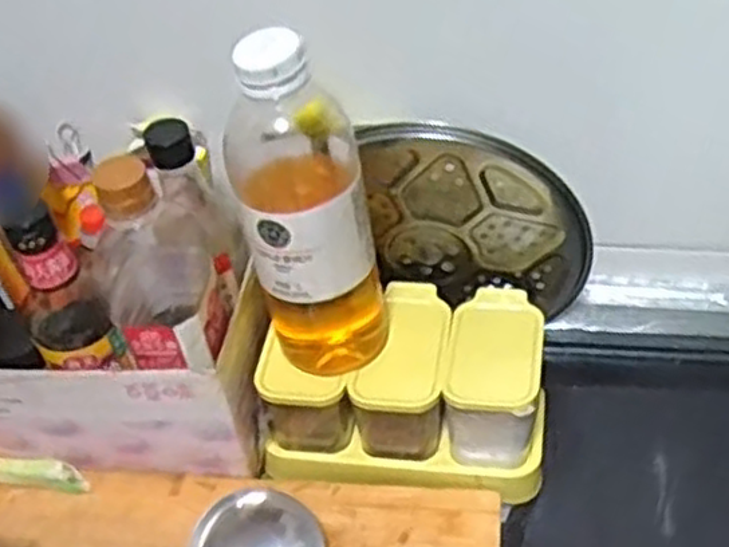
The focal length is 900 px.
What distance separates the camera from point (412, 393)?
623 mm

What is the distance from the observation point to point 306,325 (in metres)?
0.63

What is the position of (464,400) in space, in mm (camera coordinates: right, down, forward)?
(69, 88, 606)

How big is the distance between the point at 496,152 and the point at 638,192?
19.4cm

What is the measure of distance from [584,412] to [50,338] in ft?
1.36

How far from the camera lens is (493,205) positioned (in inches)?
25.25

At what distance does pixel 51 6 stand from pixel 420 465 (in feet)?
1.54

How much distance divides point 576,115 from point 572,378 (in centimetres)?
21.6

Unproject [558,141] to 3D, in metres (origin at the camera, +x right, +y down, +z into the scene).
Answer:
(0.162, -0.106, 0.760)

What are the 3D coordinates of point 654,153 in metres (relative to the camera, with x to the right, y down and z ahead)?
(0.239, -0.095, 0.748)

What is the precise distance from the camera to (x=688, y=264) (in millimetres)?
731

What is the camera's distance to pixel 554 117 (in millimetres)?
757

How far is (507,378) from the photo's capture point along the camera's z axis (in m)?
0.62

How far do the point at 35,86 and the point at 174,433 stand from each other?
0.33 m

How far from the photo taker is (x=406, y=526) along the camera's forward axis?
2.061 feet

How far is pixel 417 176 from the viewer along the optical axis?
63.2 cm

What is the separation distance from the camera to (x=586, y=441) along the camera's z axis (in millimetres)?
703

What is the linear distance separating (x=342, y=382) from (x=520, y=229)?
170 millimetres
